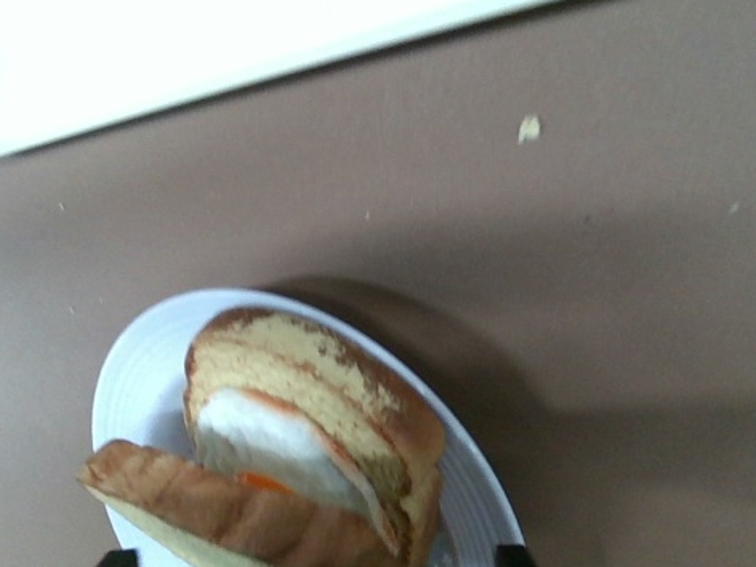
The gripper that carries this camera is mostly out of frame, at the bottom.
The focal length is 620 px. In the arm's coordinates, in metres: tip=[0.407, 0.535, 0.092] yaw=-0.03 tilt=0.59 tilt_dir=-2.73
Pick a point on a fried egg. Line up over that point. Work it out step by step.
Fried egg: pixel (287, 444)
Going straight down, the gripper lands at: (331, 545)
Gap right in the image ≈ -0.037 m
Gap up in the image ≈ 0.004 m
Image right, in the arm's axes = (cos(yaw), sin(yaw)) = (cos(-0.03), sin(-0.03)) = (1.000, -0.030)
Image up, in the arm's axes = (-sin(yaw), cos(yaw)) = (0.030, 1.000)
Move = gap right × image right + gap up × image up = -0.037 × (1.000, -0.030) + 0.004 × (0.030, 1.000) = (-0.037, 0.005) m
Target = tip + move = (0.407, 0.535) + (-0.037, 0.005) = (0.370, 0.540) m
Distance to move = √((-0.037)² + 0.005²) = 0.037 m
Lined up already (within 0.02 m)? 0.037 ≥ 0.02, so no
